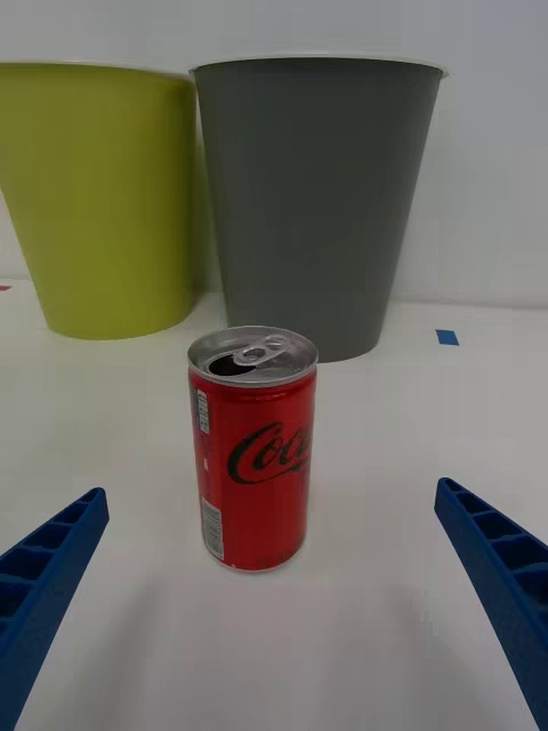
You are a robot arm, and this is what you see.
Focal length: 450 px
I'm about to grab the can. How wide is it in centimeters? No need to be exact. Leave out the unit.
=> 5
If you measured the can with a tape, what would you get along its longest side in centimeters? No need to be exact. Leave out the unit.
=> 11
What's the distance between the can at (254, 404) and the light green bin at (97, 191) in centimeters? No need to be exact. Leave out the unit.
=> 30
